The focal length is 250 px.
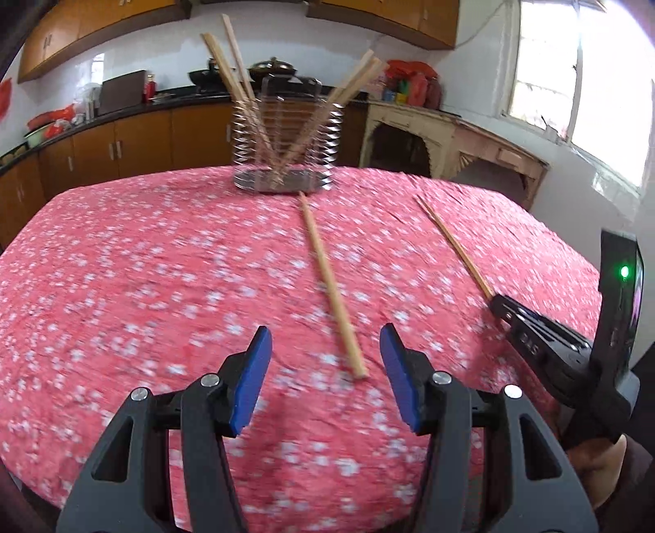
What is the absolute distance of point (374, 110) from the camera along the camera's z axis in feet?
4.044

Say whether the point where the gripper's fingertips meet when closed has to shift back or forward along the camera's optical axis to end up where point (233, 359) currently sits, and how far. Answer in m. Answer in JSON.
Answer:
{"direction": "back", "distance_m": 0.041}

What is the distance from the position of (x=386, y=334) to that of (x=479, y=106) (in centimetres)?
196.2

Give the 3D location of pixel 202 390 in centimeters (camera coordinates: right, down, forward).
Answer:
(-4.0, 3.9, 6.7)

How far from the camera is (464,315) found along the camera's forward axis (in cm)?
20.0

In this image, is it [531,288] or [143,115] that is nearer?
[531,288]

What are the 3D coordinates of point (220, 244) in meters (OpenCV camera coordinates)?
(-0.103, -0.021, 0.229)

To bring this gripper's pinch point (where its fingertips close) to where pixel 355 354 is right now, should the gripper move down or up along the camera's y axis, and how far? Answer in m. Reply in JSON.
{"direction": "down", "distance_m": 0.020}

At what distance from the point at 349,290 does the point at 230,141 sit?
1.381 m

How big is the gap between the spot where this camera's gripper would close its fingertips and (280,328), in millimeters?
48

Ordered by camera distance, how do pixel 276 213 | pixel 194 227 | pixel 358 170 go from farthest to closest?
pixel 358 170 > pixel 276 213 > pixel 194 227

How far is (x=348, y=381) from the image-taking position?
141 mm

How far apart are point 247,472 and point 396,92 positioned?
2.261 m

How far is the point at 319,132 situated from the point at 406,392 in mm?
334

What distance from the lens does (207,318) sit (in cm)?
16.0

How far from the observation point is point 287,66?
1.203 meters

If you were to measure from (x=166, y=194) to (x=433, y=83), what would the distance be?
208.2cm

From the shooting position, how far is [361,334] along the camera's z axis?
171 millimetres

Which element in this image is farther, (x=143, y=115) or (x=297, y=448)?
(x=143, y=115)

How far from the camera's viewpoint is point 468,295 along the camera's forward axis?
221mm

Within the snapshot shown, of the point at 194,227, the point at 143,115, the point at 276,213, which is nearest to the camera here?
the point at 194,227

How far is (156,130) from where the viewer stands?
1025mm

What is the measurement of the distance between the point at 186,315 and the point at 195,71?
1637mm

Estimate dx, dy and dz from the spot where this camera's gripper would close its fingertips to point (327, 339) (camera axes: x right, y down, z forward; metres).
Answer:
(0.000, 0.014, 0.033)

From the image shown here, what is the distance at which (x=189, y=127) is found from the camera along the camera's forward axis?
1.098 meters

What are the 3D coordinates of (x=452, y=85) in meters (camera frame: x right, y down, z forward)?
(1.006, -1.441, 1.447)

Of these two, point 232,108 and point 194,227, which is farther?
point 232,108
